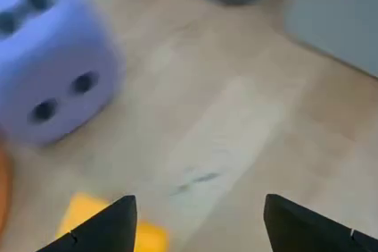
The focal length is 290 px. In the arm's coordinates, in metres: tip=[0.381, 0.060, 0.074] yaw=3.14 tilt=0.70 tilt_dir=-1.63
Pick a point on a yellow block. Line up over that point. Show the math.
Yellow block: at (150, 248)
Spot straight below the gripper: (182, 226)
Offset right in the picture ≈ -0.021 m
Offset up in the picture ≈ -0.013 m
Picture right, in the arm's axes = (cos(yaw), sin(yaw)) = (cos(3.14), sin(3.14)) = (-1.000, 0.002)
Picture up, in the arm's axes = (-sin(yaw), cos(yaw)) = (-0.002, -1.000)
Move = offset right · picture right + offset up · picture up = -0.021 · (-1.000, 0.002) + (-0.013) · (-0.002, -1.000) = (0.021, 0.013) m
New position = tip + move = (0.381, 0.060) + (0.021, 0.013) = (0.402, 0.073) m
Length of the move = √(0.021² + 0.013²) = 0.025 m
Lined up already (within 0.02 m)? 0.025 ≥ 0.02, so no
